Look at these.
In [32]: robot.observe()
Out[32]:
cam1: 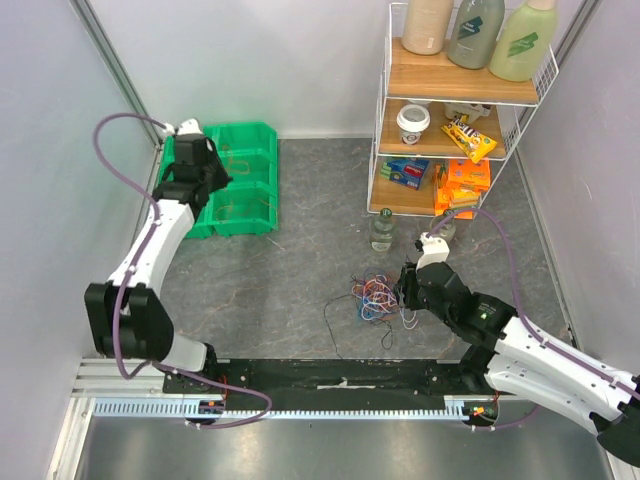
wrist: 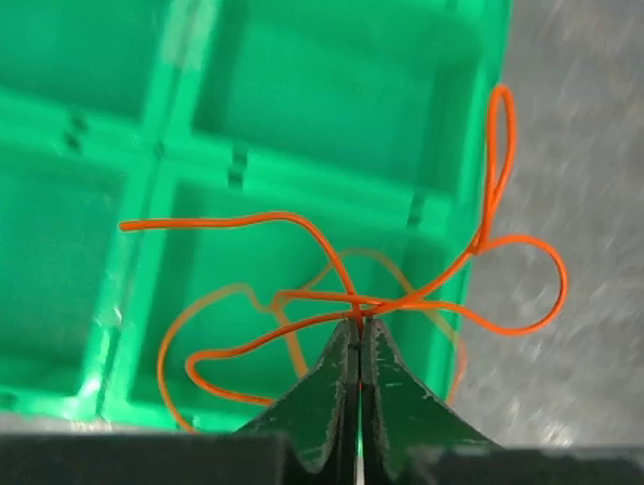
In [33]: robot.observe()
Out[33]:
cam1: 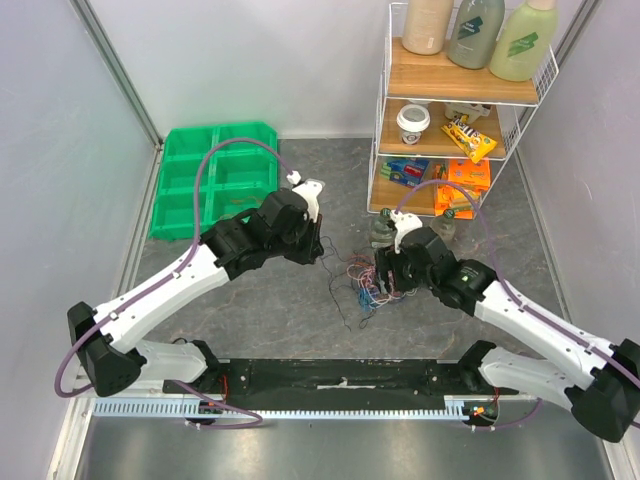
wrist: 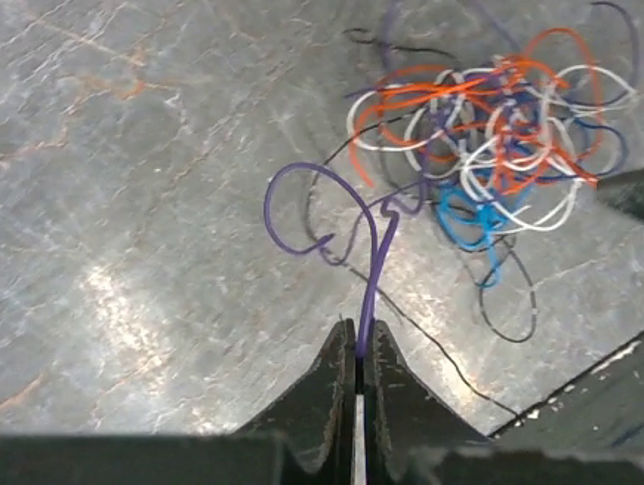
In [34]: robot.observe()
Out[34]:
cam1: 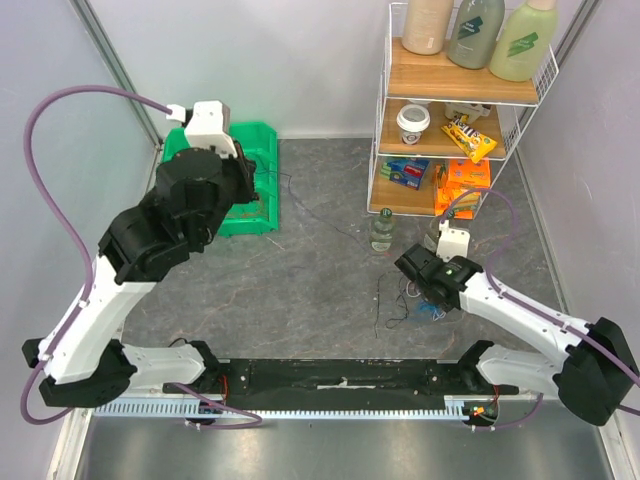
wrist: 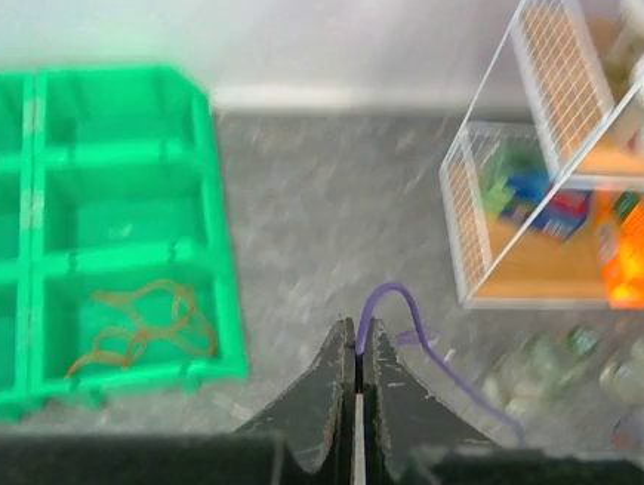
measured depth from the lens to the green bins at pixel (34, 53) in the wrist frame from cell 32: 34 centimetres.
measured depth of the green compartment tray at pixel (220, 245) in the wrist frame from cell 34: 62 centimetres.
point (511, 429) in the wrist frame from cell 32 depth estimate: 37 centimetres.
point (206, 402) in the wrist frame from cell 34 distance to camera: 58 centimetres.
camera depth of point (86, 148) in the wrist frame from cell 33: 33 centimetres.
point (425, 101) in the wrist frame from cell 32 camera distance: 38 centimetres.
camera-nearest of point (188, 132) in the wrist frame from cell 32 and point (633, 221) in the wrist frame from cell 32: Point (188, 132) in the wrist frame from cell 32.
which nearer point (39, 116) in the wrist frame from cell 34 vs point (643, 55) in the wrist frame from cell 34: Point (643, 55) in the wrist frame from cell 34.
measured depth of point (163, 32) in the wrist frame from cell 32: 27 centimetres.
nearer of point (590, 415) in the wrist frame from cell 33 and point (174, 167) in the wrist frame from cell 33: Point (174, 167) in the wrist frame from cell 33.
